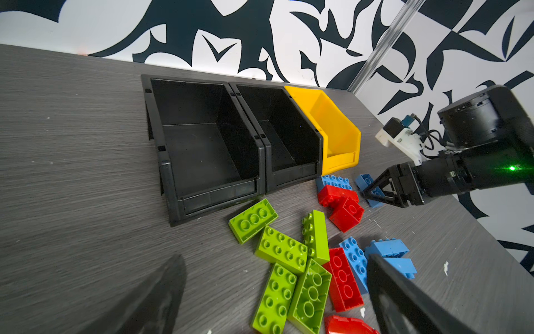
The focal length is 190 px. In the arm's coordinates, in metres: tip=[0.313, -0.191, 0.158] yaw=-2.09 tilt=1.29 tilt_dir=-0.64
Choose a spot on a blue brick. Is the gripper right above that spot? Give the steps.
Blue brick: pixel (366, 180)
Where the gripper would land: (219, 318)
Gap right in the image ≈ 0.254 m
Gap up in the image ≈ 0.212 m
Image right, in the arm's axes = (cos(yaw), sin(yaw)) = (cos(-2.09), sin(-2.09)) = (-0.496, -0.868)
Image up, in the arm's axes = (-sin(yaw), cos(yaw)) = (0.868, -0.496)
Move = gap right × image right + gap up × image up = 0.254 × (-0.496, -0.868) + 0.212 × (0.868, -0.496) = (0.058, -0.326) m
New position = tip + move = (0.313, -0.191) + (0.058, -0.326) = (0.371, -0.517) m
Distance to move = √(0.058² + (-0.326)²) = 0.331 m
Lined up (within 0.02 m)? 0.331 ≥ 0.02, so no
